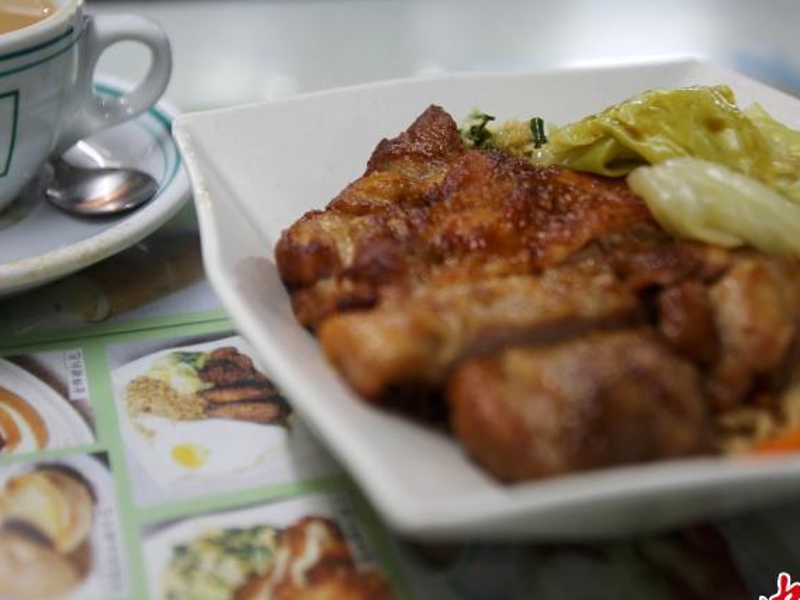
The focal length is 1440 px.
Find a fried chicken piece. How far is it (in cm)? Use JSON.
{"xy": [443, 222], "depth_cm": 33.9}
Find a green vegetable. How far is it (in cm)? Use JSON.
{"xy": [734, 183], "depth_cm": 33.1}
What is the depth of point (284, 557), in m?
0.304
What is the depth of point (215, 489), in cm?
32.0
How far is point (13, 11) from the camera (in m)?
0.401
